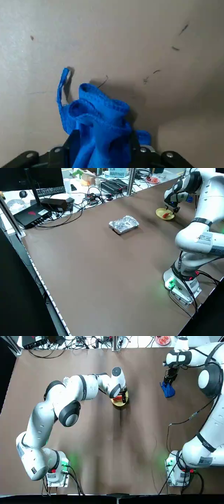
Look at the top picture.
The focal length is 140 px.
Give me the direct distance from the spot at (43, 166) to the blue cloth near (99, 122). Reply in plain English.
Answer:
From the spot at (43, 166) to the blue cloth near (99, 122) it is 5.1 centimetres.
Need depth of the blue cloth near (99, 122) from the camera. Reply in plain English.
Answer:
The depth of the blue cloth near (99, 122) is 12.4 centimetres.
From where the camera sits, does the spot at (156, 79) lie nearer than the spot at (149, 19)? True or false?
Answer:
false
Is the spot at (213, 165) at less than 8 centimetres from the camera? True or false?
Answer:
false
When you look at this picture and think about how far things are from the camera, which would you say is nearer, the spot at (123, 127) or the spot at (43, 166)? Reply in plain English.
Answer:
Of the two, the spot at (123, 127) and the spot at (43, 166), the one nearest the camera is the spot at (43, 166).
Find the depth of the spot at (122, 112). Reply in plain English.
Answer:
From where the picture was taken, the spot at (122, 112) is about 12.8 centimetres away.
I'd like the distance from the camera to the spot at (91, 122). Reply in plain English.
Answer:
Looking through the camera, the spot at (91, 122) is about 12.8 centimetres away.
